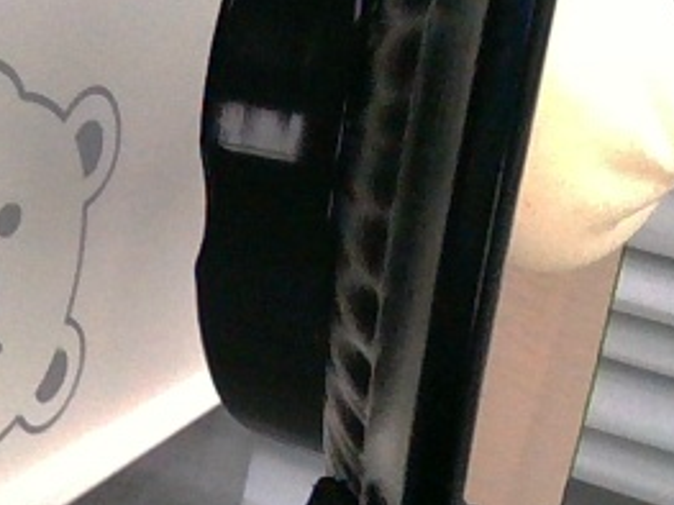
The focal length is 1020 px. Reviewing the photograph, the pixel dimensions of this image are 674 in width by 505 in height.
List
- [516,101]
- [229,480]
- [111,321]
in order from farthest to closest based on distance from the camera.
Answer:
[229,480], [111,321], [516,101]

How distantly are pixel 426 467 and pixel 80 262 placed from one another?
23.7 centimetres

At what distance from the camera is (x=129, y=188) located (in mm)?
317

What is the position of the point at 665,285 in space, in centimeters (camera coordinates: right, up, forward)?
(14.2, -1.5, 45.2)

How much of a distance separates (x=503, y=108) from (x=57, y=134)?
0.215 metres

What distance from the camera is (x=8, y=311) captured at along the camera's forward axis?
26.3cm

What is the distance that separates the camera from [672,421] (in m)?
0.455

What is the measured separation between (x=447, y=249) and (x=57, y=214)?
0.222 meters

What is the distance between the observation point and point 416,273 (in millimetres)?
76

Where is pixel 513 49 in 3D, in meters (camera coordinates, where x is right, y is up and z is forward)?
(0.012, 0.014, 0.071)

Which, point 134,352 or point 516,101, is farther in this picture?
point 134,352

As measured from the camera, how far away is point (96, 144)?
0.949 ft

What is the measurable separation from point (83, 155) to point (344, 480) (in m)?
0.204

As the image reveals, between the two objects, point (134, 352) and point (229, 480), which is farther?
point (229, 480)

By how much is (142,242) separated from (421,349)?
0.270 meters

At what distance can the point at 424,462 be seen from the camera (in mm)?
76

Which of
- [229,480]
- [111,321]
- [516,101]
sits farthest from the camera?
[229,480]

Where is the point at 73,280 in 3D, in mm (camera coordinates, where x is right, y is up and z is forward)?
(-77, -8, 295)

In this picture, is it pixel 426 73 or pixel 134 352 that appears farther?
pixel 134 352

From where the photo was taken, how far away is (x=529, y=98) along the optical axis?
0.234 feet

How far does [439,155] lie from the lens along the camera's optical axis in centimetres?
7.4

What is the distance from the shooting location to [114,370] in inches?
13.30
